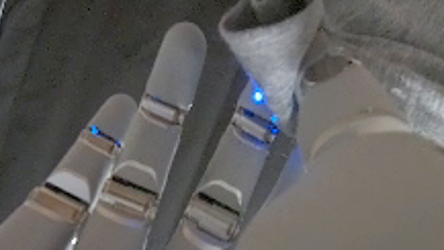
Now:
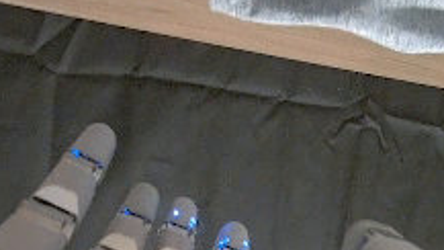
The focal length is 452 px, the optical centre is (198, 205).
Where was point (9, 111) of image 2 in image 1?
[218, 32]
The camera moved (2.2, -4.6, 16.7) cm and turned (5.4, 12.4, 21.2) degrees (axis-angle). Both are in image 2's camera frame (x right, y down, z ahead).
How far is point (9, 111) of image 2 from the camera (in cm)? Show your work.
In image 1: (218, 32)
Lens distortion: small, but non-square pixels can throw off triangulation
Estimated depth ≈ 51.5 cm
